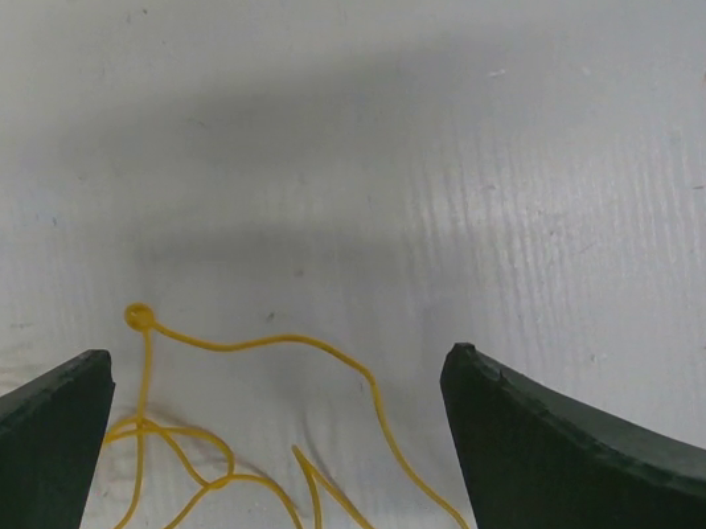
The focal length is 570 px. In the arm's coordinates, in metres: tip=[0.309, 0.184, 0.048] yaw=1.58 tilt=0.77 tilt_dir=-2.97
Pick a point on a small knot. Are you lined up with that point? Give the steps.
Small knot: at (138, 314)
Where the gripper would land if it went straight down: (288, 327)
Gap right in the picture ~ -0.051 m
Gap up in the picture ~ 0.003 m
Picture right, in the arm's axes = (cos(yaw), sin(yaw)) = (cos(1.58), sin(1.58)) = (-0.009, 1.000)
Picture up, in the arm's axes = (-sin(yaw), cos(yaw)) = (-1.000, -0.009)
Move = gap right * picture right + gap up * picture up = -0.051 * (-0.009, 1.000) + 0.003 * (-1.000, -0.009) = (-0.003, -0.051) m
Goal = tip + move = (0.309, 0.184) + (-0.003, -0.051) = (0.306, 0.133) m
Distance to move = sqrt((-0.003)**2 + (-0.051)**2) = 0.051 m
Lined up (within 0.02 m)? 0.051 >= 0.02, so no
